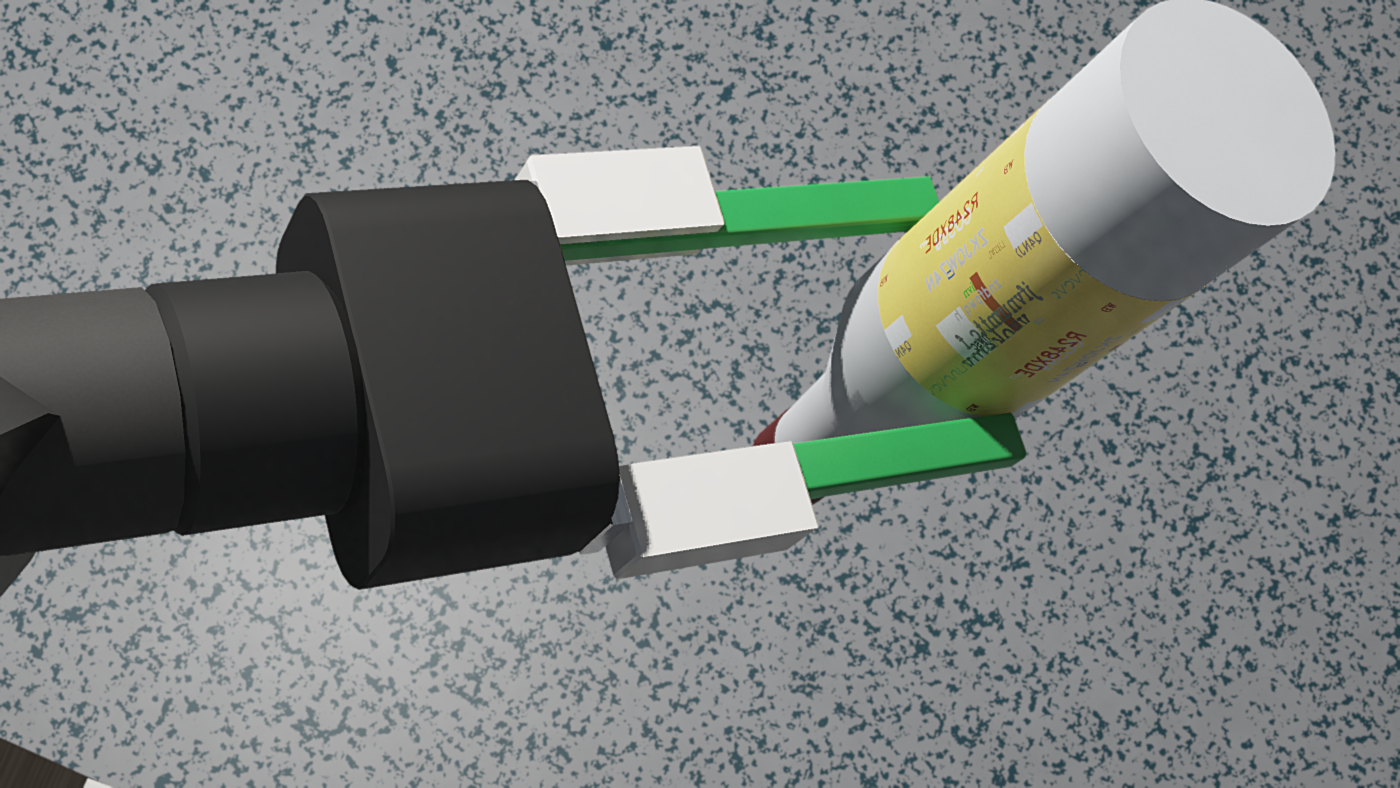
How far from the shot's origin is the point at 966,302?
0.491 metres

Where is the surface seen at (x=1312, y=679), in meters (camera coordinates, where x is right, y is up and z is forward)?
(0.592, -0.276, 1.851)

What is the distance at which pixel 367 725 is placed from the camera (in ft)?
5.776

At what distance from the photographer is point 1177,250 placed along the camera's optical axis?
17.40 inches

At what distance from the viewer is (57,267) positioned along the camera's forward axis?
6.104 feet

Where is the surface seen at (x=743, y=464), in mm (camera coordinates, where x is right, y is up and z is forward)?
(11, -18, 478)

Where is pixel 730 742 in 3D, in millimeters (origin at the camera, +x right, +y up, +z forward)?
(28, -325, 1785)

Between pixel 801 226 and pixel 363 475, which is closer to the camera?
pixel 363 475

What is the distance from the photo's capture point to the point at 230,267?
1.876 metres

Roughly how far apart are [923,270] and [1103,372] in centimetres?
146.1

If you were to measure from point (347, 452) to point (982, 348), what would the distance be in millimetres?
169

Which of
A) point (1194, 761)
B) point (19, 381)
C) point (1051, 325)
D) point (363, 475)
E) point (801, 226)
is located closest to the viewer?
point (19, 381)

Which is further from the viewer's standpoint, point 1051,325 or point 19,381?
point 1051,325

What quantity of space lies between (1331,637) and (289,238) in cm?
159.6

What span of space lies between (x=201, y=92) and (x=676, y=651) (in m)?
0.736

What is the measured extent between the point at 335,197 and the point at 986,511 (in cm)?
148.1

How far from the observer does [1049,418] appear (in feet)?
6.250

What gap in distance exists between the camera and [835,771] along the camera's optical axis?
1.786 meters

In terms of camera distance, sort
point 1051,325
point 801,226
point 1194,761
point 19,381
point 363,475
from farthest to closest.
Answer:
point 1194,761 → point 801,226 → point 1051,325 → point 363,475 → point 19,381

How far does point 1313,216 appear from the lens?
1995mm

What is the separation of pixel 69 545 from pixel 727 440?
4.799 ft

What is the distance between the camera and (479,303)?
446mm
